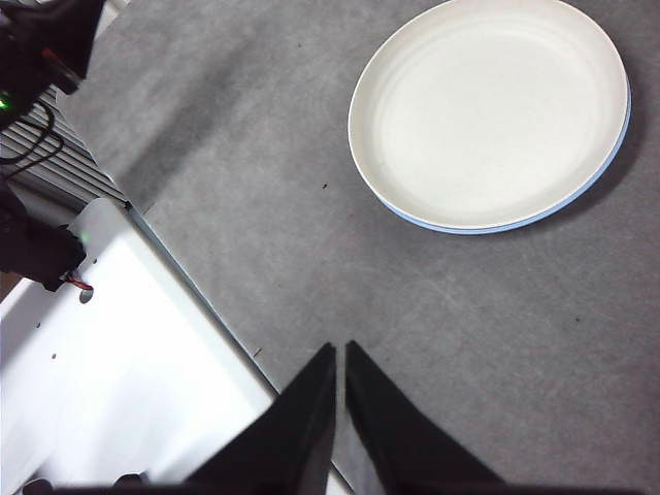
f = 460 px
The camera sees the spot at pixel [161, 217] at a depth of 49 centimeters.
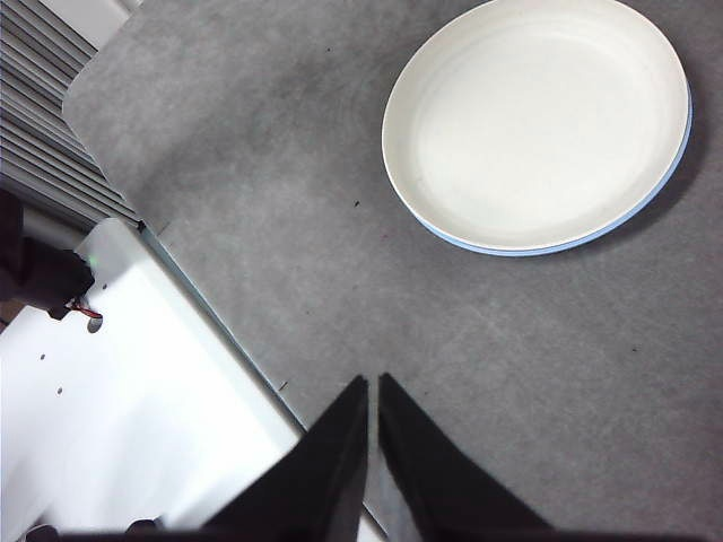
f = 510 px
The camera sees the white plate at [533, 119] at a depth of 38 centimeters.
